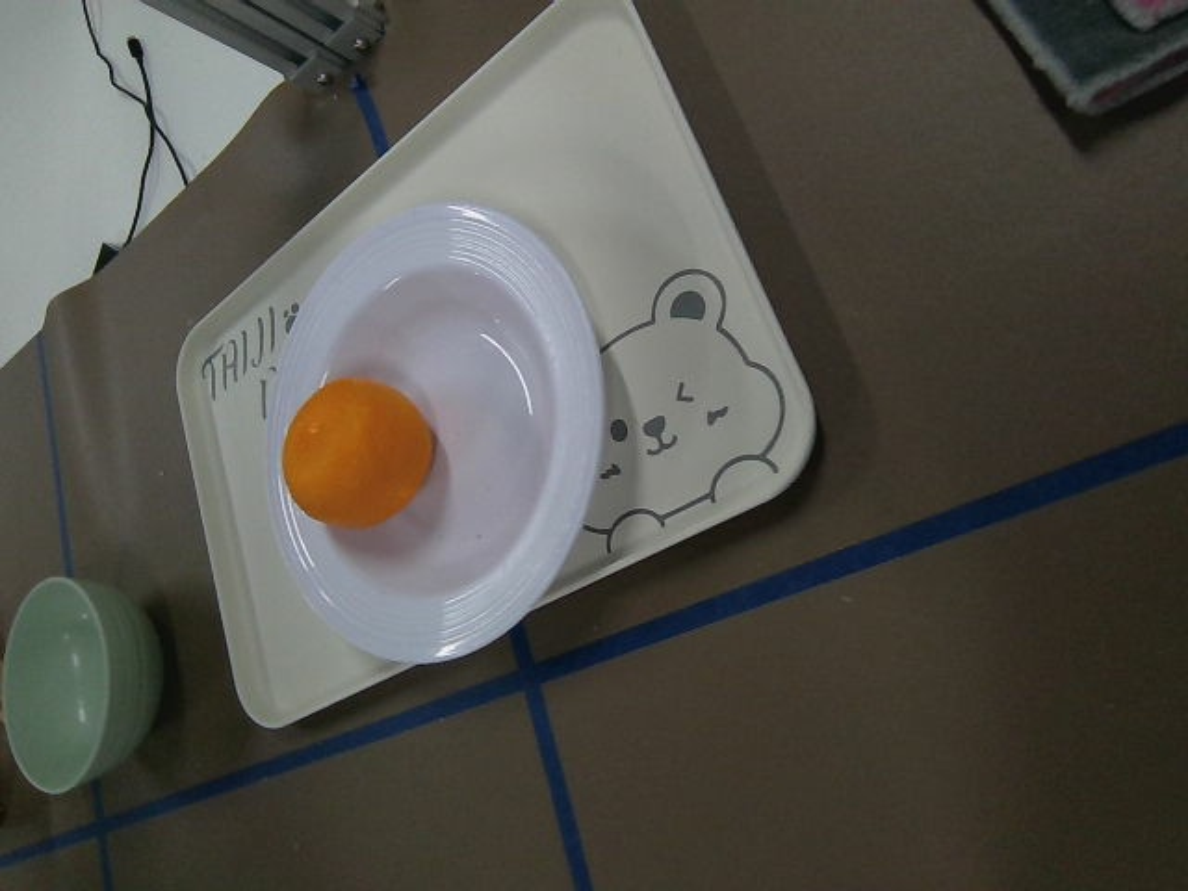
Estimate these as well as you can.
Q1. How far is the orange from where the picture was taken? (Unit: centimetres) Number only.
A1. 41.7

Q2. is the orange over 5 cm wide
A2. yes

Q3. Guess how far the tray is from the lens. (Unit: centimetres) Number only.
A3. 42.4

